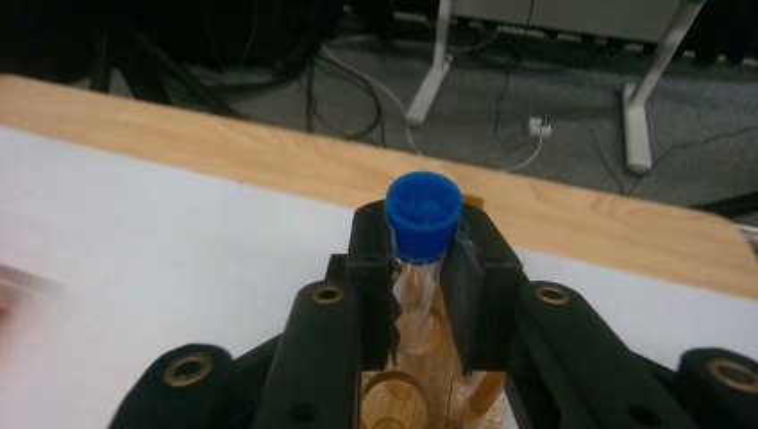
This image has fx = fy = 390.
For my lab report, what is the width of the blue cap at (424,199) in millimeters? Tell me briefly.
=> Around 15 mm across.
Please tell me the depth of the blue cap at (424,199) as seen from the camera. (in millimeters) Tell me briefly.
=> Roughly 90 mm from the viewpoint.
